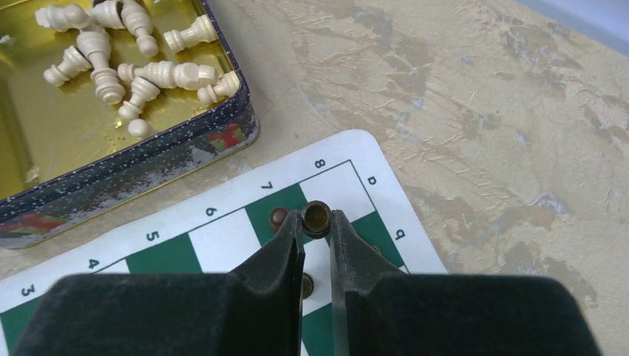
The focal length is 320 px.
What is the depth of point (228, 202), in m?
0.20
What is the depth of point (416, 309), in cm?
3.2
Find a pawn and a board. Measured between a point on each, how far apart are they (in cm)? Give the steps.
Pawn: pixel (75, 64), depth ≈ 20.3 cm
Board: pixel (204, 233), depth ≈ 19.5 cm
Gap in the image plane ≈ 13.7 cm
Depth gap = 20.3 - 19.5 = 0.8 cm
Straight-line distance = √(gap in the image plane² + depth gap²) = √(13.7² + 0.8²) = 13.7 cm
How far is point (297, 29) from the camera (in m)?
0.24
